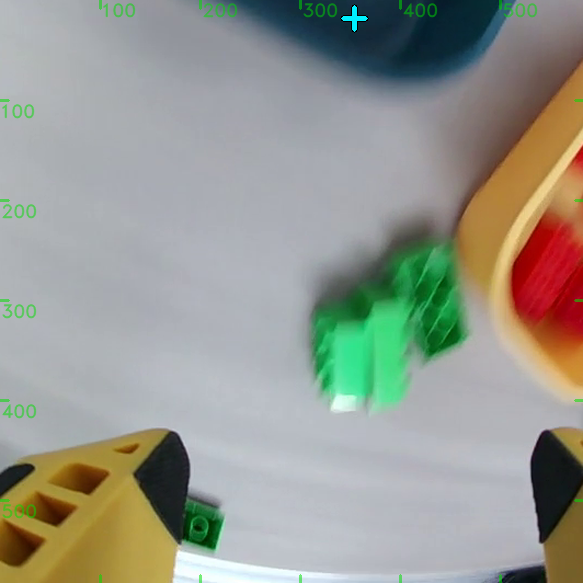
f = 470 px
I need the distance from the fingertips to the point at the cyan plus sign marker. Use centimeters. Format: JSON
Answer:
{"value_cm": 20.4}
